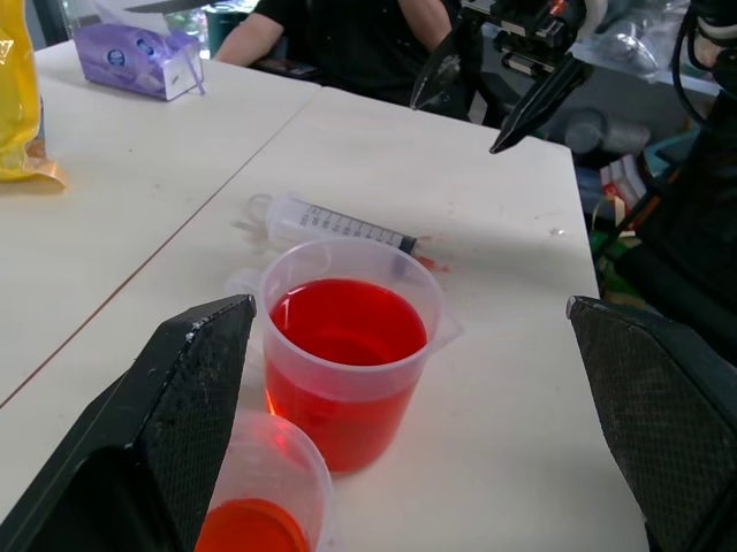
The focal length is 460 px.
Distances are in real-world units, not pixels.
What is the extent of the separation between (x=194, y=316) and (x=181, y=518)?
32mm

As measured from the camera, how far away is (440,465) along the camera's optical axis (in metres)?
0.259

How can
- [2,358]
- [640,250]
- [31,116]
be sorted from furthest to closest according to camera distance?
[640,250] > [31,116] > [2,358]

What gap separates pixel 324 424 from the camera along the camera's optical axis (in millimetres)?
215

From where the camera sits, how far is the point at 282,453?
0.609 feet

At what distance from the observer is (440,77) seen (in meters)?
0.379

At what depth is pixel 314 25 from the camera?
1.001 meters

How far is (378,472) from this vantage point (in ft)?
0.822

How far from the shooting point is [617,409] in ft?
0.268

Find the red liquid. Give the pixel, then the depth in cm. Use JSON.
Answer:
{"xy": [346, 329], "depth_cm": 26.1}

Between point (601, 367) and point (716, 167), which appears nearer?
point (601, 367)

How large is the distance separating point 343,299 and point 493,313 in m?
0.156

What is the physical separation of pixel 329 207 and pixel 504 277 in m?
0.174

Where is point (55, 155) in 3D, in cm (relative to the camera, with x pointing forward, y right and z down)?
(41.7, -29.2, -11.6)

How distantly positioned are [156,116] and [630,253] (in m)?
1.066

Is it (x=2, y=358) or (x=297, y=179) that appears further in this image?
(x=297, y=179)

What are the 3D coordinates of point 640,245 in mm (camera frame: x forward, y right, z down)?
(1104, 668, -84)

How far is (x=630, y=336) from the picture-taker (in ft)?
0.258
